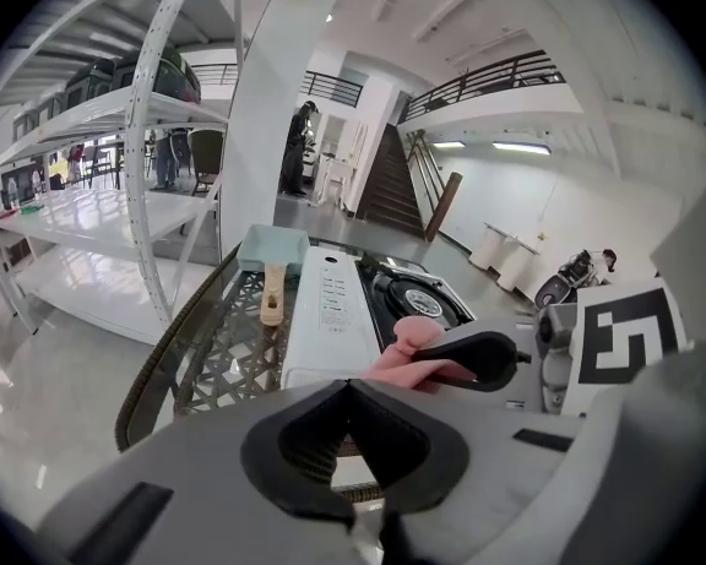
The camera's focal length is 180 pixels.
1. Which sits in front relative to the camera, the surface at (456, 255) or the wicker table at (186, 352)?
wicker table at (186, 352)
2. Work out how far the surface at (504, 276) is from the camera's viewpoint. Measure in m. Number only.
2.52
3. Work out how far the surface at (462, 288) is from the camera's viewpoint. Measure in m. Number only.
2.06
4. Give the depth of the surface at (385, 201) relative to the camera. Measure in m. Number only.
3.25
5. Estimate depth: the surface at (381, 286). Measure in m. Number only.
0.30
